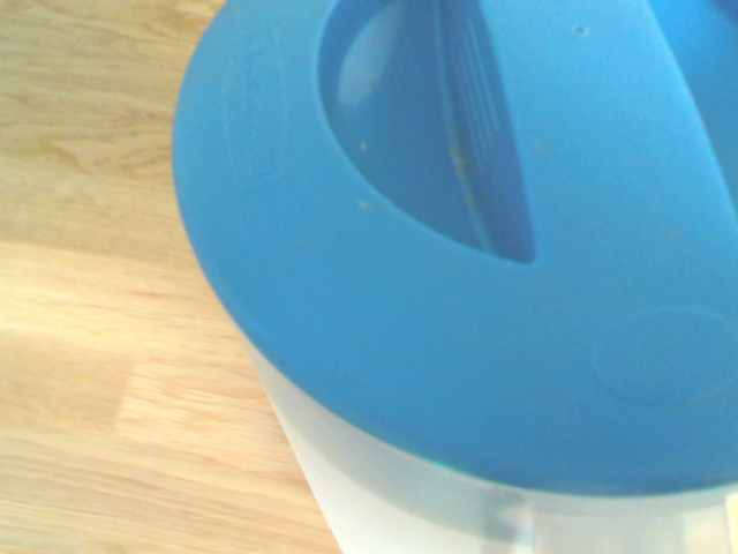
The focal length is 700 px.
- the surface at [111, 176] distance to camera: 452 mm
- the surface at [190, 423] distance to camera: 398 mm
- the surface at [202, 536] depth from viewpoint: 381 mm
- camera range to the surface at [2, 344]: 415 mm
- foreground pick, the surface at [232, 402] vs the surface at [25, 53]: the surface at [232, 402]
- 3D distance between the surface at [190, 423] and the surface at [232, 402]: 25 mm
